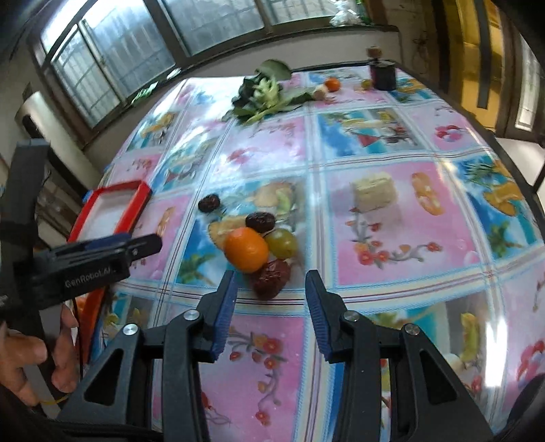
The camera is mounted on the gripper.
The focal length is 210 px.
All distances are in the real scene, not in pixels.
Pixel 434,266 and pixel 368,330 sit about 10.5 cm from each other.
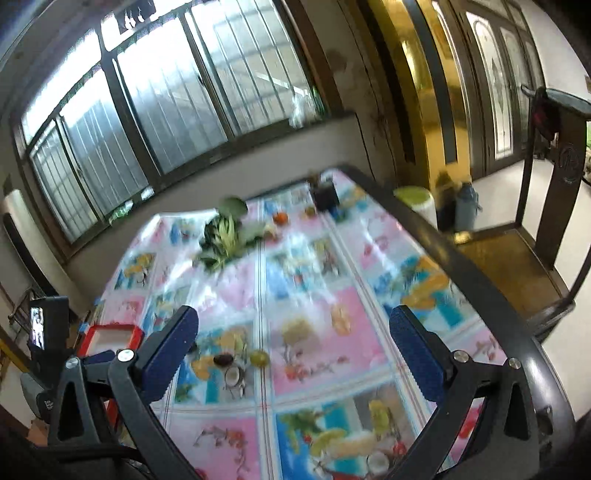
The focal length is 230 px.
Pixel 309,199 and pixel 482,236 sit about 61.5 cm from each other.
